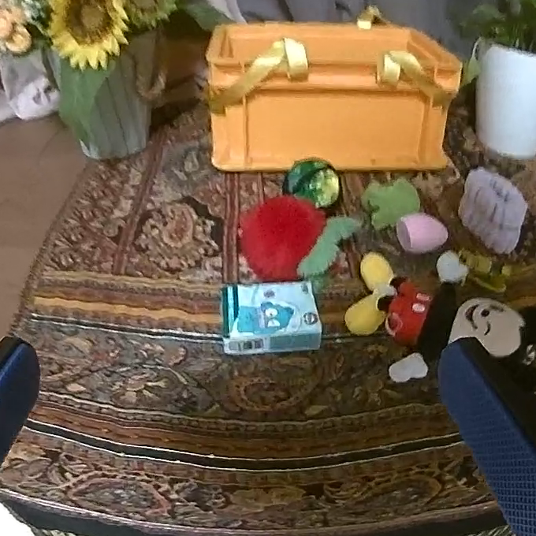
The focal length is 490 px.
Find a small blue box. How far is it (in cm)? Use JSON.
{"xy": [270, 318], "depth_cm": 34.7}
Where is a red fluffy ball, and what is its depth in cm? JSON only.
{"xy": [281, 232], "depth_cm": 39.6}
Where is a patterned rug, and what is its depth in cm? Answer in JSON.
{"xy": [166, 401], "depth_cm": 31.8}
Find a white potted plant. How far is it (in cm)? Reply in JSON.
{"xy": [521, 86], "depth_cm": 55.5}
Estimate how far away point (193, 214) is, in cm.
51.5
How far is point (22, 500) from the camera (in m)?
0.25
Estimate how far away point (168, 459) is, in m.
0.28
